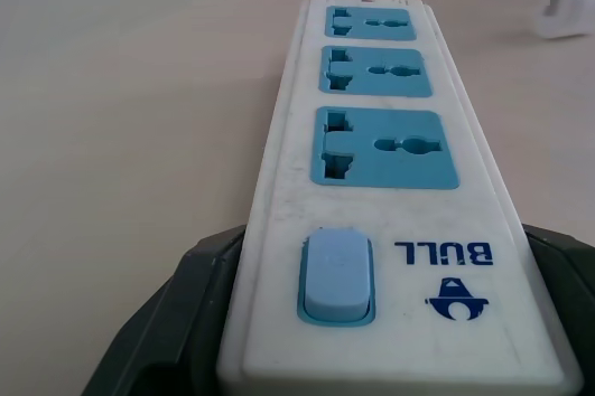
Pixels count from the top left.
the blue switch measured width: 1.2 centimetres
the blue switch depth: 7.0 centimetres
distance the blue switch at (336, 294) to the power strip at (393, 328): 1.0 centimetres
